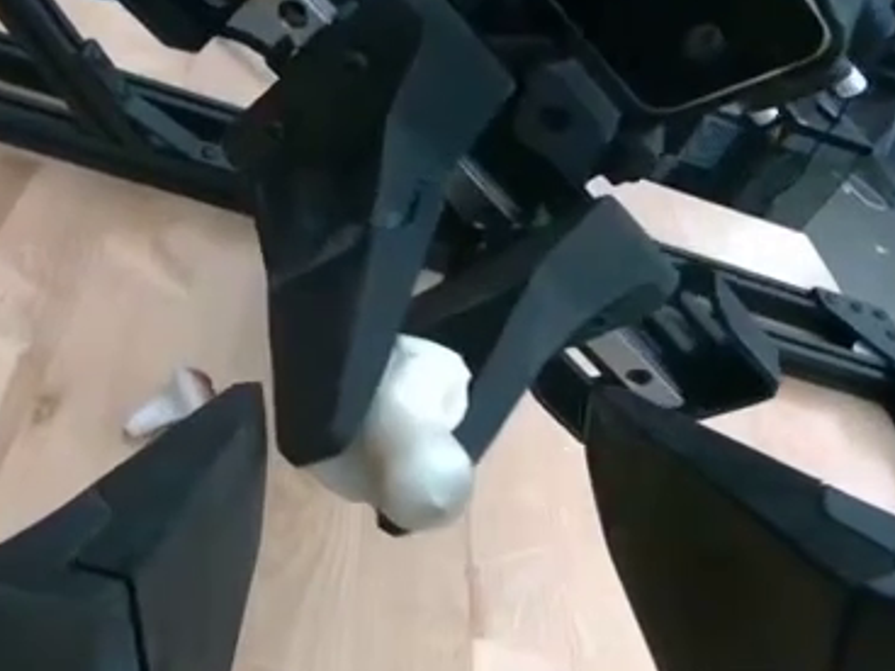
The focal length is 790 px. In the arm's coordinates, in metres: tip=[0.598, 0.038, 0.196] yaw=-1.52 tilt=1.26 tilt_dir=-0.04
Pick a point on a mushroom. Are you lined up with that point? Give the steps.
Mushroom: at (397, 426)
Spot straight below the gripper: (407, 462)
Gap right in the image ~ -0.002 m
Gap up in the image ~ 0.005 m
Image right, in the arm's axes = (cos(yaw), sin(yaw)) = (cos(-1.52), sin(-1.52)) = (0.051, -0.999)
Image up, in the arm's axes = (-sin(yaw), cos(yaw)) = (0.999, 0.051)
Move = gap right * image right + gap up * image up = -0.002 * (0.051, -0.999) + 0.005 * (0.999, 0.051) = (0.005, 0.002) m
Goal = tip + move = (0.598, 0.038) + (0.005, 0.002) = (0.603, 0.040) m
Length of the move = sqrt(0.005**2 + 0.002**2) = 0.005 m
Lined up (within 0.02 m)? 0.005 < 0.02, so yes
